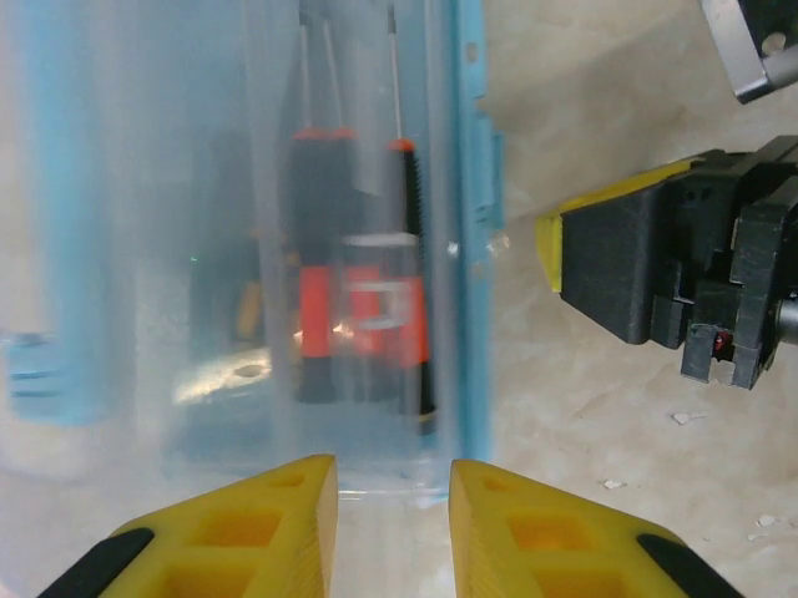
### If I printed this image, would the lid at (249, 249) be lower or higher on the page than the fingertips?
higher

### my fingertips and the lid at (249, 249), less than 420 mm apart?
yes

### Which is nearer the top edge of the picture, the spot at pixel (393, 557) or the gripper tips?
the gripper tips

